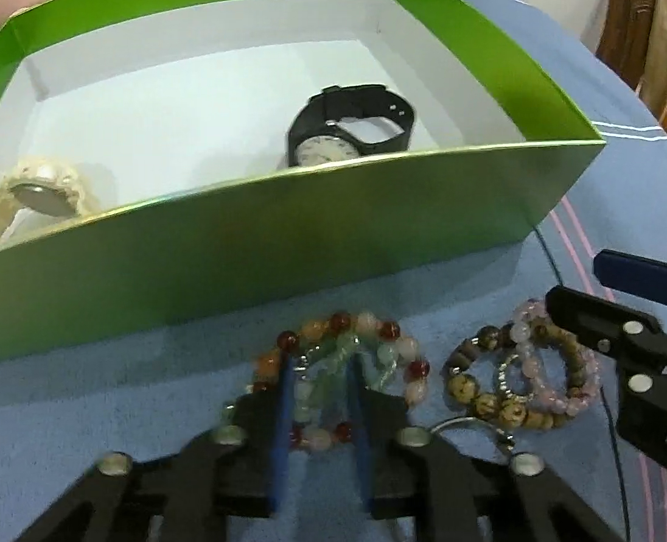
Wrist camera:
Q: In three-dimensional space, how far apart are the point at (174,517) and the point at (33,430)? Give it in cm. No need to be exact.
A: about 11 centimetres
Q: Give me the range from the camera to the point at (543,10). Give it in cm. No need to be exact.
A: about 65 centimetres
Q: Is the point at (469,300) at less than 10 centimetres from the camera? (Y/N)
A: N
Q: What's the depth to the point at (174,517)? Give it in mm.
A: about 51 millimetres
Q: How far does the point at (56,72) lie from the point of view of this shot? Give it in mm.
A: about 179 millimetres
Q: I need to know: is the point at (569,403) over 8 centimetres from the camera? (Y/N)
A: Y
